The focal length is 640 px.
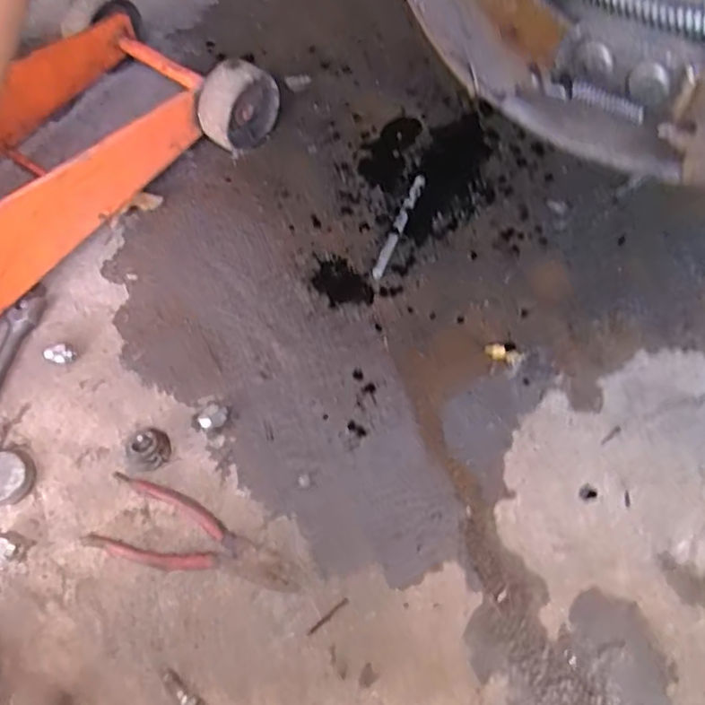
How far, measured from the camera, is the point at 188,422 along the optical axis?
619mm

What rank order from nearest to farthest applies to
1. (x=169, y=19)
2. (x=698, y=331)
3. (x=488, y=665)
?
(x=488, y=665)
(x=698, y=331)
(x=169, y=19)

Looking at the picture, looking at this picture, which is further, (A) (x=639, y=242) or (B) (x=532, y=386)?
(A) (x=639, y=242)

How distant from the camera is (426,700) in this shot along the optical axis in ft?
1.69

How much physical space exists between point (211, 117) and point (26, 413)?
1.205 feet

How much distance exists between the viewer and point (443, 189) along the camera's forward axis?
0.74m

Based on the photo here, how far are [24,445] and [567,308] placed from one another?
1.834ft

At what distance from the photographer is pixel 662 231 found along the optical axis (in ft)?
2.31

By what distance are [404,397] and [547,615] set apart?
23.0 cm

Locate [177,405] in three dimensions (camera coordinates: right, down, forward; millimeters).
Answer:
(-173, 53, 628)

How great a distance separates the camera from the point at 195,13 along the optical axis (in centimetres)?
90.0

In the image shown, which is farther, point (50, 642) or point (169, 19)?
point (169, 19)

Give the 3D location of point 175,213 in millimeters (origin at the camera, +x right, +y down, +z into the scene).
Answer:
(-202, -158, 726)

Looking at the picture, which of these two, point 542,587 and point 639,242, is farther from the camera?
point 639,242

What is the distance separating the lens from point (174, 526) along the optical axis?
1.897 feet

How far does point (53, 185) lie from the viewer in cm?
60.7

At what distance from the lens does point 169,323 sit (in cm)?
66.3

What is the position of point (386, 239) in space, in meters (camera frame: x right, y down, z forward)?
(0.037, -0.126, 0.708)

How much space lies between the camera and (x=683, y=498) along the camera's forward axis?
582 millimetres

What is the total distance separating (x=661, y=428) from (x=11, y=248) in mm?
645

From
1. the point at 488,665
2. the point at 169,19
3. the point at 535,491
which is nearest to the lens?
the point at 488,665

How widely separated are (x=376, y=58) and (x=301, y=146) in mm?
183

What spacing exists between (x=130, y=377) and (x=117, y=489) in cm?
11.6
